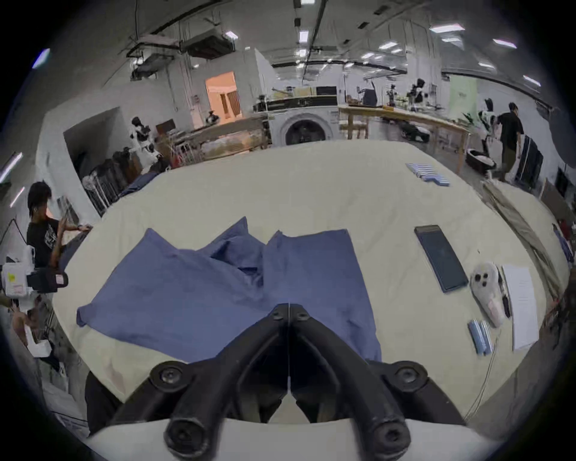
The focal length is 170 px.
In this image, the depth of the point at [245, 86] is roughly 4.4 m.
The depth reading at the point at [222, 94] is 4.7 m.
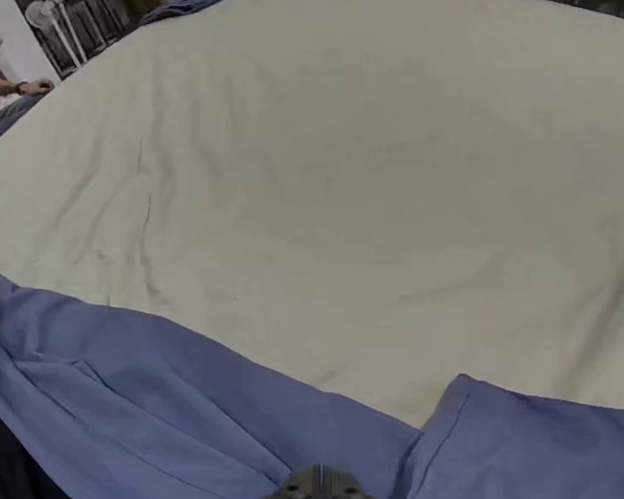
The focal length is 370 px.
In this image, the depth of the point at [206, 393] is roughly 0.2 m.
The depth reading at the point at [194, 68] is 0.6 m.
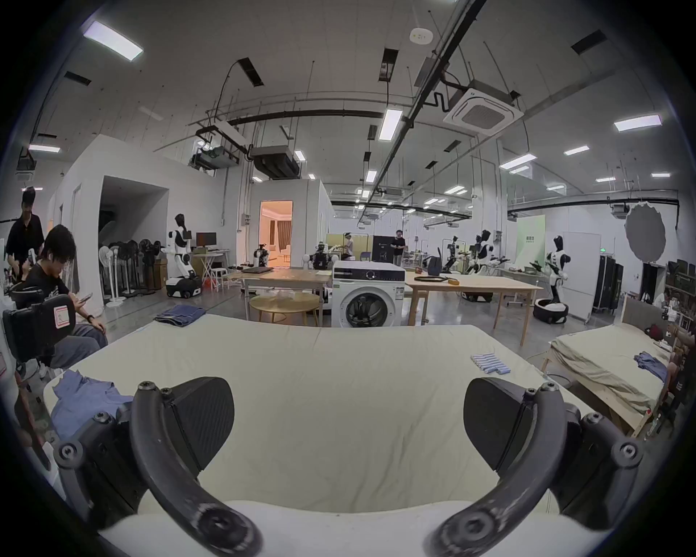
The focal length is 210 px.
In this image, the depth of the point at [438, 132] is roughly 5.6 m.
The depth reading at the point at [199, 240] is 4.5 m.
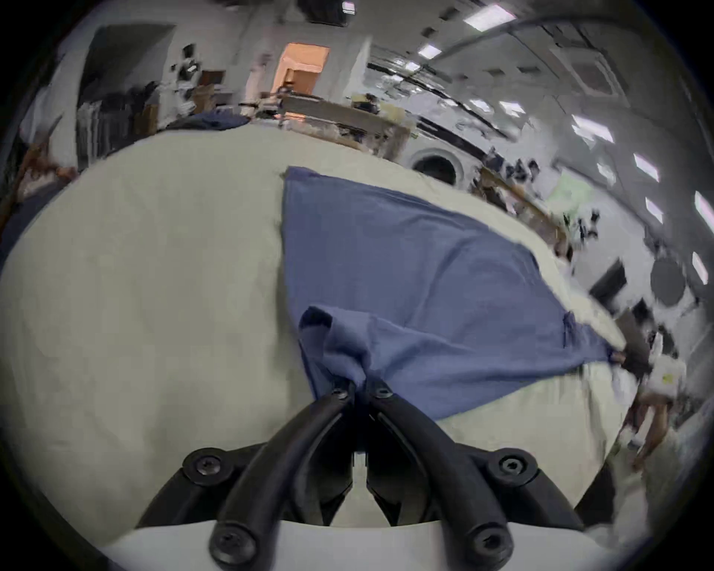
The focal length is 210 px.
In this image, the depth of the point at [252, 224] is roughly 0.2 m.
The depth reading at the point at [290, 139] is 0.6 m.
